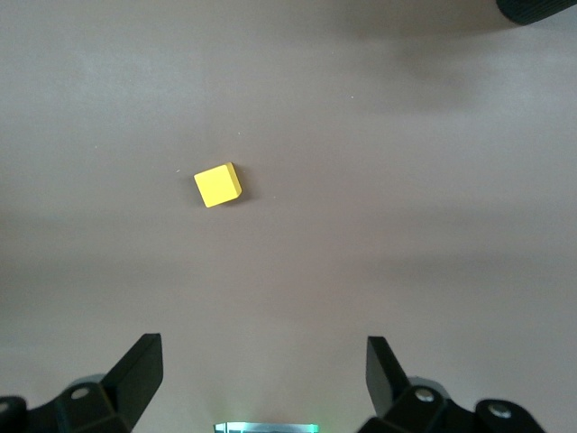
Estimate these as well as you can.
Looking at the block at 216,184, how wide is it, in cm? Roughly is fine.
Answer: Approximately 6 cm.
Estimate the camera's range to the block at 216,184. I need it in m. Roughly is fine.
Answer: Approximately 0.49 m.
